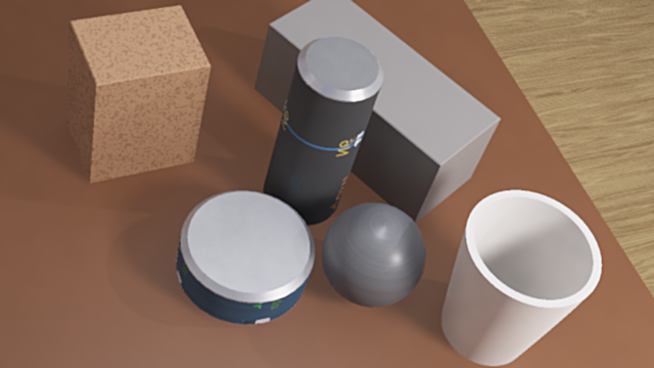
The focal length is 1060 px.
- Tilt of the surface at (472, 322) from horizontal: 82 deg
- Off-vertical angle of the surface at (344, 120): 0 deg
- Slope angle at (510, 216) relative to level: 83 deg
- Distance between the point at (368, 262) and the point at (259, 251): 2.7 in
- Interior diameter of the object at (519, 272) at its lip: 2.9 in
